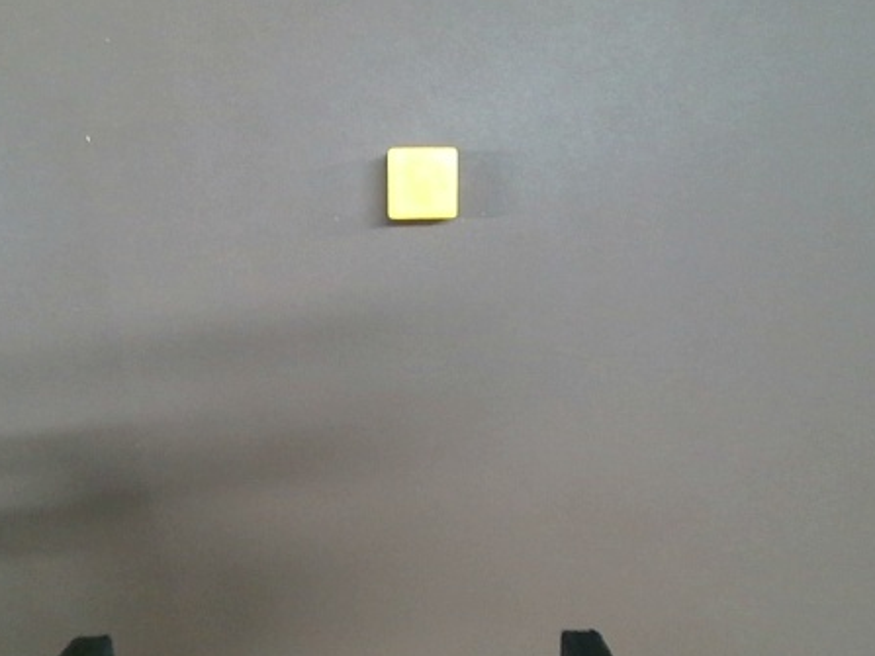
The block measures 49 mm across.
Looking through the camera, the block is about 541 mm away.
